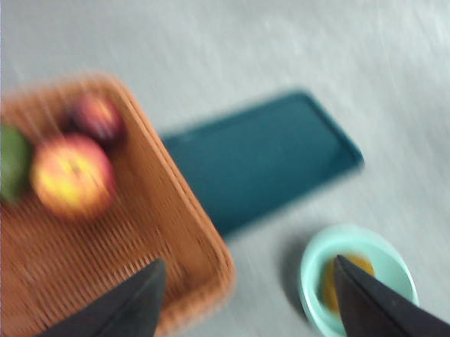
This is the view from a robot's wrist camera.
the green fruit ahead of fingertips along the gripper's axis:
212 mm
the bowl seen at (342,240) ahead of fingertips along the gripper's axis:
235 mm
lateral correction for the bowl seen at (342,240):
right
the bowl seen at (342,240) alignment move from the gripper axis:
101 mm to the right; 123 mm down
